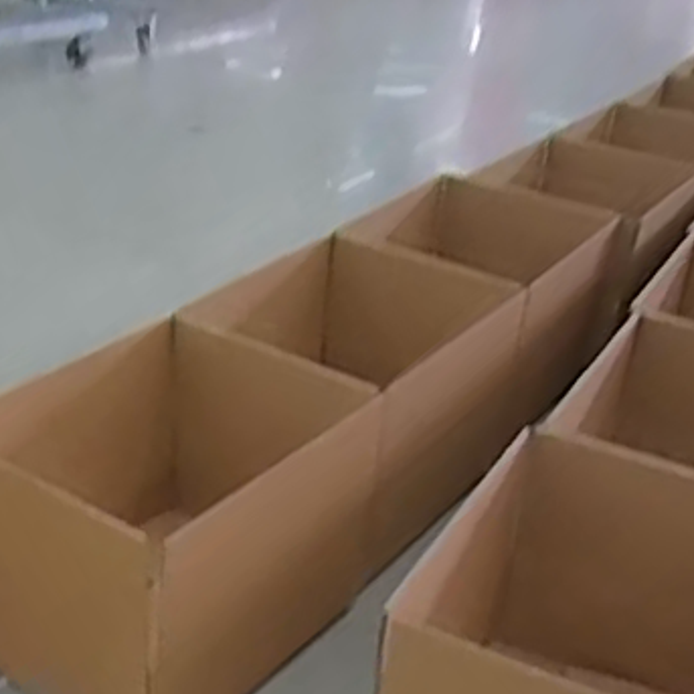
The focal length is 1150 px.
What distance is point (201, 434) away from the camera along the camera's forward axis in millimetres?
1443

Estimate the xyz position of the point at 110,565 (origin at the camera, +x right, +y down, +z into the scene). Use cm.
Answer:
(-22.6, 20.8, 107.7)

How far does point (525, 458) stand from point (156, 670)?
0.466 meters

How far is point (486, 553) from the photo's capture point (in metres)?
1.362

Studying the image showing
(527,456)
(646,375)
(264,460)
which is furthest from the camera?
(646,375)

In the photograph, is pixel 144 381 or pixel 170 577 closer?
pixel 170 577

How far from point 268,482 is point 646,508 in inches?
16.01

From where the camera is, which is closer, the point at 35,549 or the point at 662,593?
the point at 35,549

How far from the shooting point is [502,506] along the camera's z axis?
4.304 ft

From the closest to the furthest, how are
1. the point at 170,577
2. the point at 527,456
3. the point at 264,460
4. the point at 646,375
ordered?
the point at 170,577, the point at 527,456, the point at 264,460, the point at 646,375

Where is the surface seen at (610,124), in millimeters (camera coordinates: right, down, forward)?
(503, -424, 2324)

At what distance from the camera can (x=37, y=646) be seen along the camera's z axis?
3.878 ft

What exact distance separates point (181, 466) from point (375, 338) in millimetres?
341

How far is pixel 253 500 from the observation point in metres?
1.197

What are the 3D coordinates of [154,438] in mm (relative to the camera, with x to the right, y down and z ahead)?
(-240, 113, 1426)

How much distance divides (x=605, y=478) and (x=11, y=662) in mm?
678

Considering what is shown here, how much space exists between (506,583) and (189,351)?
0.473 meters

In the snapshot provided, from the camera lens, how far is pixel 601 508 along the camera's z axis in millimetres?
1280

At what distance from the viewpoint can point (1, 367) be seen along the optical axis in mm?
1947

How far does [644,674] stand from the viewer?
4.532 feet

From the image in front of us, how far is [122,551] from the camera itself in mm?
1063

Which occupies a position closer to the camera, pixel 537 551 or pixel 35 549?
pixel 35 549

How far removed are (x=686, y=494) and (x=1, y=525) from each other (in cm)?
70.6
